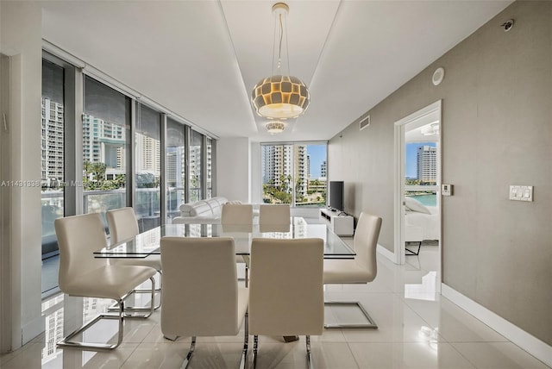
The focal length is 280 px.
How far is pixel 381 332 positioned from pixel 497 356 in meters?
0.74

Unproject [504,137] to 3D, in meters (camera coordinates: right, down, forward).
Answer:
(1.79, -0.37, 2.19)

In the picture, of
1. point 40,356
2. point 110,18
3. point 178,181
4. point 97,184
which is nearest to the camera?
point 40,356

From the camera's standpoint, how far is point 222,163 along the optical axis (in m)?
8.33

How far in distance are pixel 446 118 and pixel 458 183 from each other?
698mm

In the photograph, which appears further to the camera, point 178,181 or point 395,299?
point 178,181

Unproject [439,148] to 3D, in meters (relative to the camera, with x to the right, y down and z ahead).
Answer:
(1.78, -0.39, 3.05)

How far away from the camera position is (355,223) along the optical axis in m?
6.24

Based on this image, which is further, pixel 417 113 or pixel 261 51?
pixel 417 113

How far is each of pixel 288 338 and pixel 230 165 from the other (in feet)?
21.6

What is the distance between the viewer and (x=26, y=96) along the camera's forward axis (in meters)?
2.09

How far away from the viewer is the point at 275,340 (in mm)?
2137

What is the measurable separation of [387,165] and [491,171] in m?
2.05

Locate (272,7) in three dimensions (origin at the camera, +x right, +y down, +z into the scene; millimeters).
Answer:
(-22, -1312, 2072)

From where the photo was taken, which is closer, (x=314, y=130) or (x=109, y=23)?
(x=109, y=23)

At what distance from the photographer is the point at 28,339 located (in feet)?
6.83

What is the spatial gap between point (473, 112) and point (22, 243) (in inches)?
150

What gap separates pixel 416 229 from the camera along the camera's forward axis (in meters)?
4.74

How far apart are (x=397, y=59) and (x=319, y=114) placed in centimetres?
260

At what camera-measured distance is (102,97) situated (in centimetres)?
354

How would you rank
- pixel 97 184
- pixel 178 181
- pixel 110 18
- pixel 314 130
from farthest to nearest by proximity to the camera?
1. pixel 314 130
2. pixel 178 181
3. pixel 97 184
4. pixel 110 18

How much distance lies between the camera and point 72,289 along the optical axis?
6.63ft

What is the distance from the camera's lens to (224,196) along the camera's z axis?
8.25m
